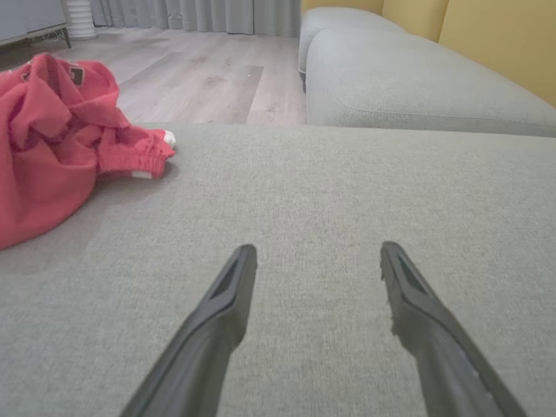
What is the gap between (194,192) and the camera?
30.2 cm

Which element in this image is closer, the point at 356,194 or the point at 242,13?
the point at 356,194

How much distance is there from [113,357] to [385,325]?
0.15 m

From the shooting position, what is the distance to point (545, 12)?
802mm

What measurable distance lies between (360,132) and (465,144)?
136 mm

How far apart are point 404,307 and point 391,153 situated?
31.4 cm

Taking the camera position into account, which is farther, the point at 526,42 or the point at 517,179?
the point at 526,42

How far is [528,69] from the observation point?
850 mm

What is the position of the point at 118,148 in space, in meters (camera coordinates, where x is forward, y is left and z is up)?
(0.296, 0.137, 0.052)

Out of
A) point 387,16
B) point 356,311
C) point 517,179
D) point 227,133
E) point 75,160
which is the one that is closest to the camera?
point 356,311

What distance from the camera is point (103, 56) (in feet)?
8.05

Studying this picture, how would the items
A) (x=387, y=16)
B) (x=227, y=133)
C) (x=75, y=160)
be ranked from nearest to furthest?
(x=75, y=160) < (x=227, y=133) < (x=387, y=16)

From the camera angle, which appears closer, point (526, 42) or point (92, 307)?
point (92, 307)

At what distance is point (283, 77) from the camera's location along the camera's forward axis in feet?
7.01

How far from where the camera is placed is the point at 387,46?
1.07 metres

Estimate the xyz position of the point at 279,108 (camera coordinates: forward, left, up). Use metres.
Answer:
(1.645, -0.012, 0.501)

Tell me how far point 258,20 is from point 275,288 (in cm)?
390.1

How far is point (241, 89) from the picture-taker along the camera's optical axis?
1888 mm

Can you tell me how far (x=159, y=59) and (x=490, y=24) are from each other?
84.89 inches

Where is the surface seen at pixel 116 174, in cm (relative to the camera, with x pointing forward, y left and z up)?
(31.2, 14.7, 3.1)

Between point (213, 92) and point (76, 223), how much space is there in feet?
5.55

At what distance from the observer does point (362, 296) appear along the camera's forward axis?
201 mm

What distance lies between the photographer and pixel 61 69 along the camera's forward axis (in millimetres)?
275
